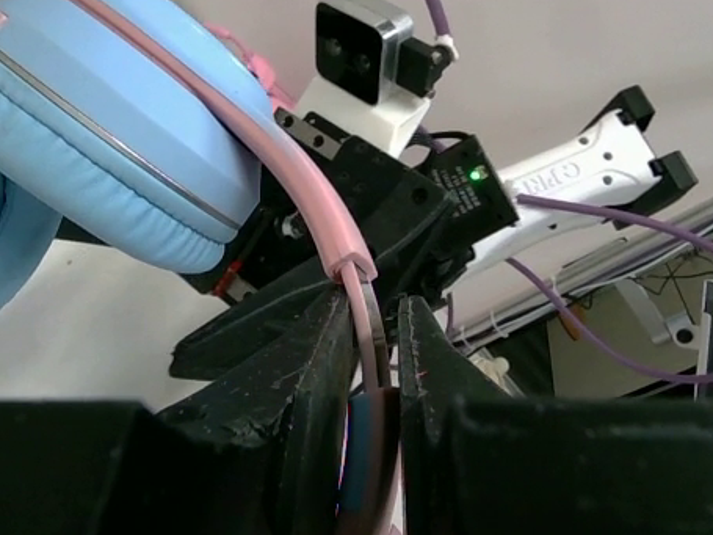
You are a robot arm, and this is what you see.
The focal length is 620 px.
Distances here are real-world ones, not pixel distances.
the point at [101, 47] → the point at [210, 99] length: 0.026m
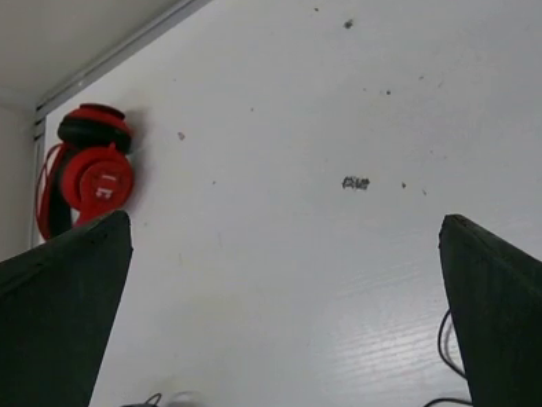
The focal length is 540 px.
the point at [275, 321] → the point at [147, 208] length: 0.248m
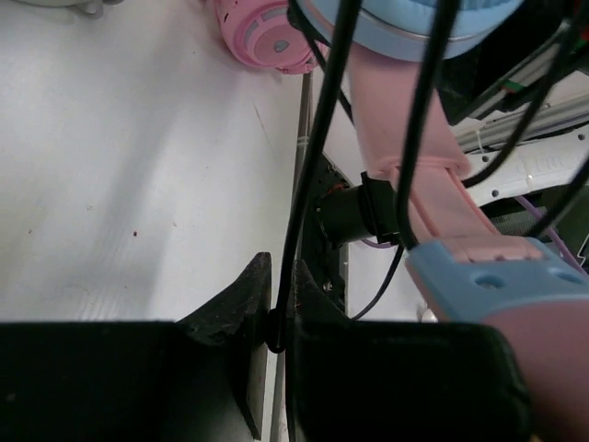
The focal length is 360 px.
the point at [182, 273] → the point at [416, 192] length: 0.209m
